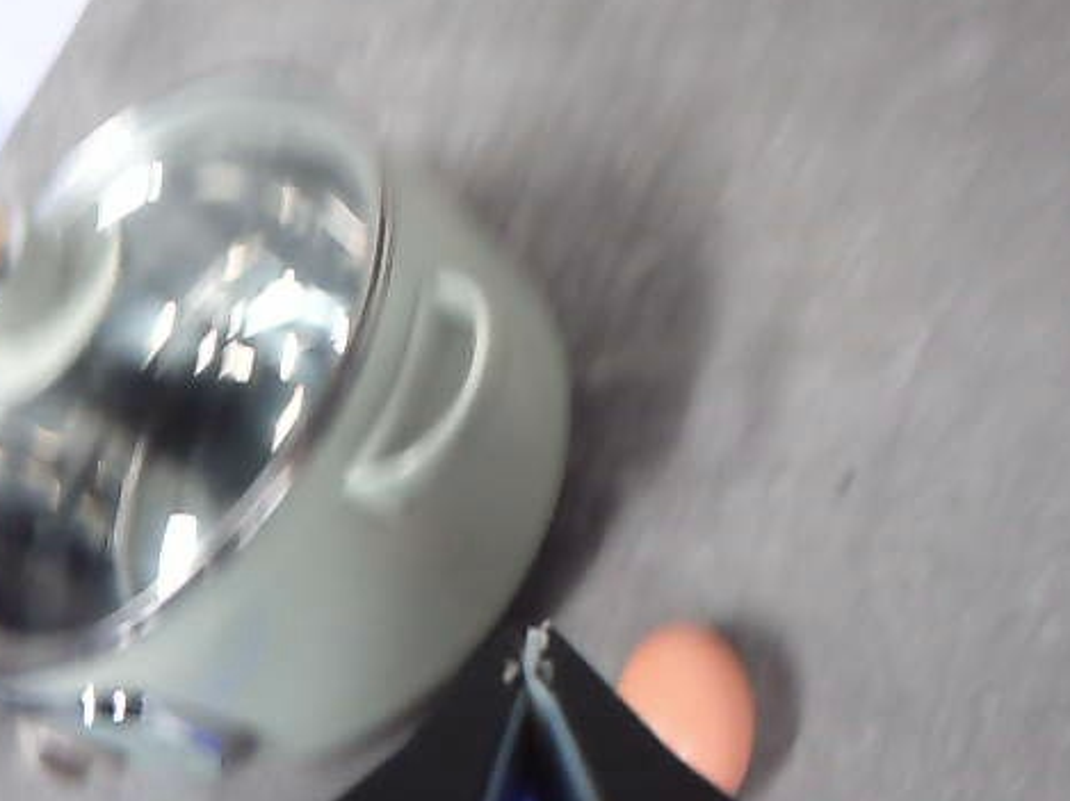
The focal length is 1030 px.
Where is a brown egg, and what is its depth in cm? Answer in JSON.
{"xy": [687, 683], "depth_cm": 31.5}
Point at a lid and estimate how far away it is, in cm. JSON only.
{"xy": [144, 348], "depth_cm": 45.0}
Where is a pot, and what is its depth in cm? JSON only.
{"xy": [222, 484], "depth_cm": 47.4}
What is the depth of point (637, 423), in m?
0.406
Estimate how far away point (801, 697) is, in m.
0.328
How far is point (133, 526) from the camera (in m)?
0.462
